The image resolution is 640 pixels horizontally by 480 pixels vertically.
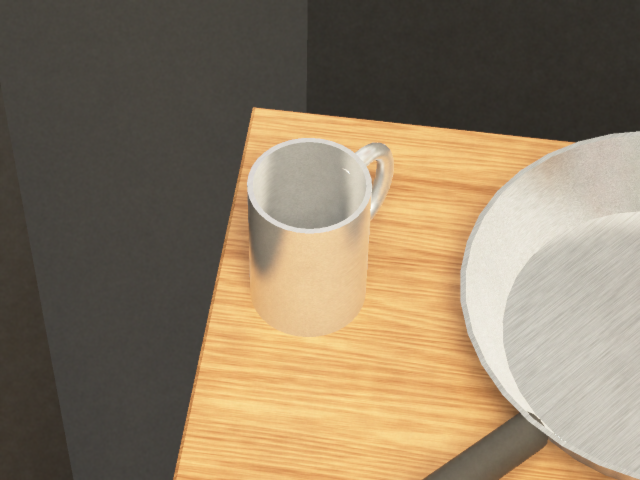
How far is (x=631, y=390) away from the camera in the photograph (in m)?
0.970

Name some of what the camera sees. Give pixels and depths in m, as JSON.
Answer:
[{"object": "mug", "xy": [319, 261], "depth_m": 0.941}]

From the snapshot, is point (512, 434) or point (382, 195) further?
point (382, 195)

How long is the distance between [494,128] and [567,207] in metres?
0.555

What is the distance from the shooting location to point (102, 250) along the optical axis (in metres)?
2.191

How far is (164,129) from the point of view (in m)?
2.317

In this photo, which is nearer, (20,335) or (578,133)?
(20,335)

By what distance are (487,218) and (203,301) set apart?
3.862 ft

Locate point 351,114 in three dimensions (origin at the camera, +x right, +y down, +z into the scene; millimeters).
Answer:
(28, -113, 1595)

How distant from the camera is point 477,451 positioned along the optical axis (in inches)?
35.03

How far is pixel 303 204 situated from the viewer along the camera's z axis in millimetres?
1002

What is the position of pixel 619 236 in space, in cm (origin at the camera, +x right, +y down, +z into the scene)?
(17.5, -0.2, 103.7)

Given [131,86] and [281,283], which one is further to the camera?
[131,86]

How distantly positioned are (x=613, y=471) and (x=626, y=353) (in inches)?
4.14

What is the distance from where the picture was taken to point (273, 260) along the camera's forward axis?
949 mm

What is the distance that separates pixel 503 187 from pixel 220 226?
4.046 feet

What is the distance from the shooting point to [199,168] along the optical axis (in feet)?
7.467

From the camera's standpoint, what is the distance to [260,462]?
0.943 metres
